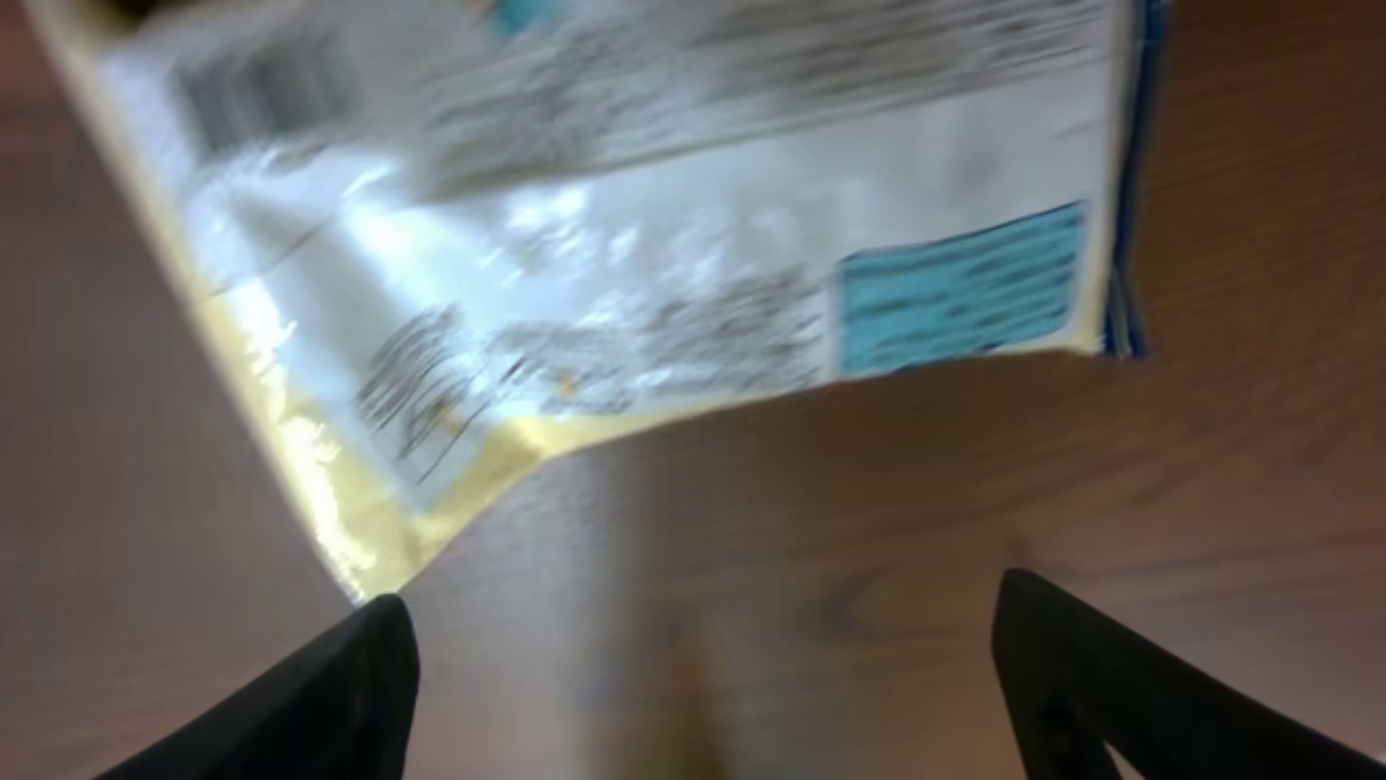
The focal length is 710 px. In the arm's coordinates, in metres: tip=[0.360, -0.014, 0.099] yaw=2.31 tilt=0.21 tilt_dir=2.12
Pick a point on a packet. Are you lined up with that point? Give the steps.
Packet: pixel (650, 239)
Spot straight below the gripper: (607, 336)
Gap right in the image ≈ 0.012 m
Gap up in the image ≈ 0.025 m
Image right, in the arm's axes = (cos(yaw), sin(yaw)) = (cos(2.31), sin(2.31)) = (-0.674, 0.739)
Image up, in the arm's axes = (-sin(yaw), cos(yaw)) = (-0.739, -0.674)
Move = gap right × image right + gap up × image up = 0.012 × (-0.674, 0.739) + 0.025 × (-0.739, -0.674) = (-0.027, -0.008) m
Target = tip + move = (0.360, -0.014) + (-0.027, -0.008) = (0.333, -0.022) m
Distance to move = √((-0.027)² + (-0.008)²) = 0.028 m
Lined up (within 0.02 m)? 0.028 ≥ 0.02, so no
